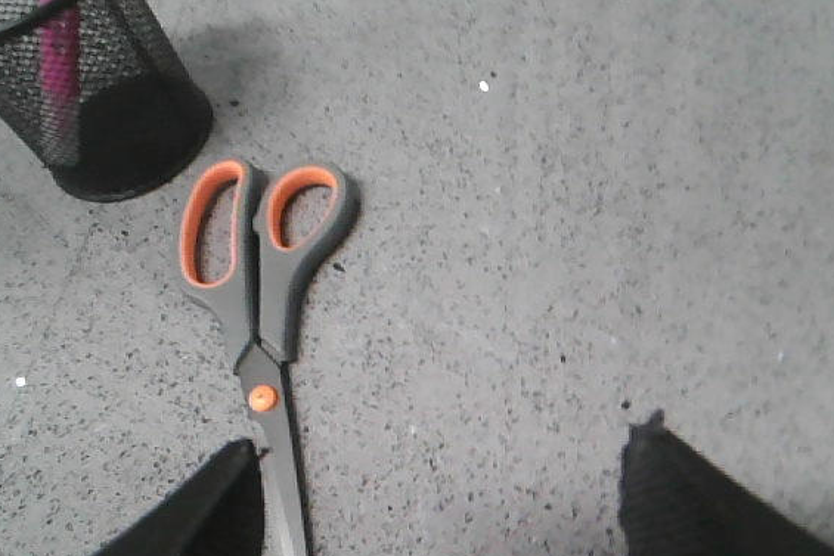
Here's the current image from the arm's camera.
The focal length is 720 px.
Query: Say the move that gets the fingers lined up with the bin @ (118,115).
Result: left 14.1 centimetres, up 3.0 centimetres
Query: Which way must you shift to be aligned with the scissors: left or right?
Result: left
